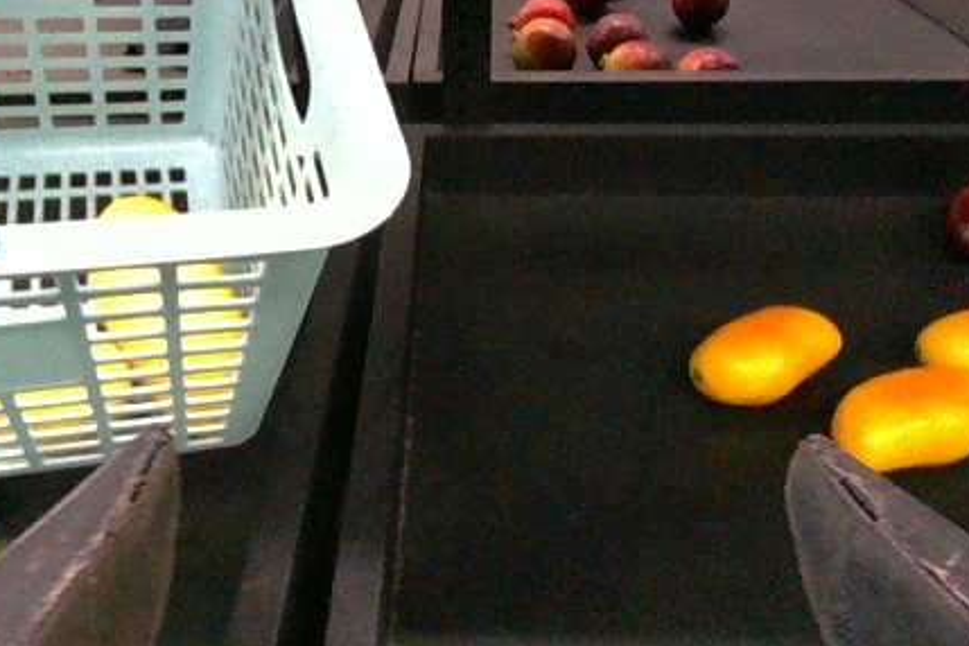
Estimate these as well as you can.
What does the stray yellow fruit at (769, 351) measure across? around 2.4 inches
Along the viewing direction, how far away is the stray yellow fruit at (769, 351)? around 24.9 inches
